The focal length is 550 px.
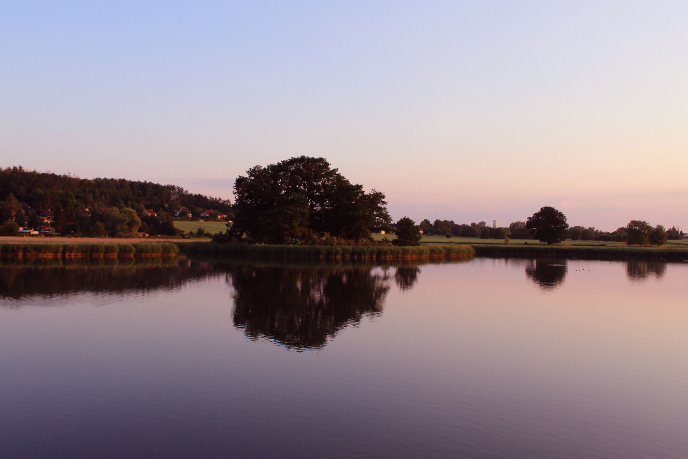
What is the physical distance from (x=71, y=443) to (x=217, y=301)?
14036 mm

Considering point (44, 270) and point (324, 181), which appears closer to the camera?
point (44, 270)

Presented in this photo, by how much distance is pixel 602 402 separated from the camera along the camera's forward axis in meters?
9.23

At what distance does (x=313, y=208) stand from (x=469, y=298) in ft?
119

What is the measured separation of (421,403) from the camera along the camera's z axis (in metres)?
8.81

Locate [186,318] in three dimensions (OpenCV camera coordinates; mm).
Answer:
(-4780, 2699, 16528)

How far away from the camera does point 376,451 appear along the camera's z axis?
22.3 feet

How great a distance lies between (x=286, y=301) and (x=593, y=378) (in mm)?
12290

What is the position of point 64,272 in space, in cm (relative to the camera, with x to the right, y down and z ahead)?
(-1589, 245, 3079)

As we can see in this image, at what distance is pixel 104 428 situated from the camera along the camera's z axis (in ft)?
23.8

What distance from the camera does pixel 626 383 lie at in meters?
10.5

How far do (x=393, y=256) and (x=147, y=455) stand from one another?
4712 cm

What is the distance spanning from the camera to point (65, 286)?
23.7m

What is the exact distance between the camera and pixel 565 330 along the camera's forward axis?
16.3 m

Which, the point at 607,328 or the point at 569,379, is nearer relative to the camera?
the point at 569,379

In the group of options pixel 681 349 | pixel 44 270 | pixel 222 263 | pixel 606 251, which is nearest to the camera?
pixel 681 349

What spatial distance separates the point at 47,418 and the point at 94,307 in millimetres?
11348

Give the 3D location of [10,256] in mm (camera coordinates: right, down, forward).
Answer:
(-26262, 2167, 42529)

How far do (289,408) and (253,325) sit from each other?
734cm

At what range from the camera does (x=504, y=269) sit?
4468 centimetres

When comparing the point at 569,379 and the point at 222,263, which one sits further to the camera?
the point at 222,263

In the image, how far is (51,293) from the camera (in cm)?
2103

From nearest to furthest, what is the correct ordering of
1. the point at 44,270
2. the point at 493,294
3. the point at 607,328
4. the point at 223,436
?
1. the point at 223,436
2. the point at 607,328
3. the point at 493,294
4. the point at 44,270
